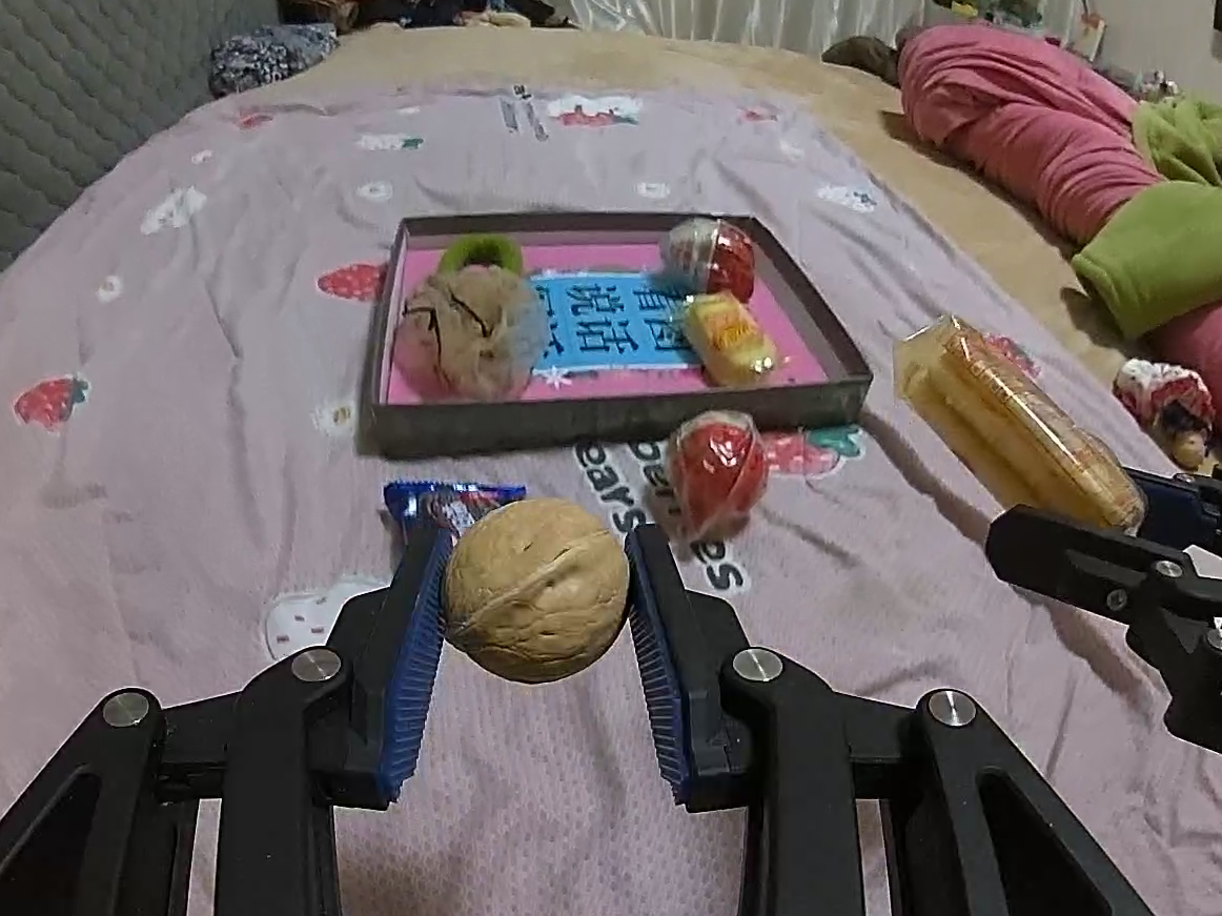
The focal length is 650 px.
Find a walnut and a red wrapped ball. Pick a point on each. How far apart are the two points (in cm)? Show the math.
Walnut: pixel (536, 590), depth ≈ 9.9 cm
Red wrapped ball: pixel (718, 471), depth ≈ 29.0 cm
Difference in the image plane ≈ 8.2 cm
Depth difference = 29.0 - 9.9 = 19.1 cm
Straight-line distance = √(difference in the image plane² + depth difference²) = √(8.2² + 19.1²) = 20.8 cm
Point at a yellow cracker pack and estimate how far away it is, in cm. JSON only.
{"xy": [1013, 424], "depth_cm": 13.1}
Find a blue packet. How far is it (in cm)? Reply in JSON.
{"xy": [450, 503], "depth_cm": 29.9}
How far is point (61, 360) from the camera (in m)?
0.38
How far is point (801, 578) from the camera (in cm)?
28.1
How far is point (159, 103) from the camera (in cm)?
89.9
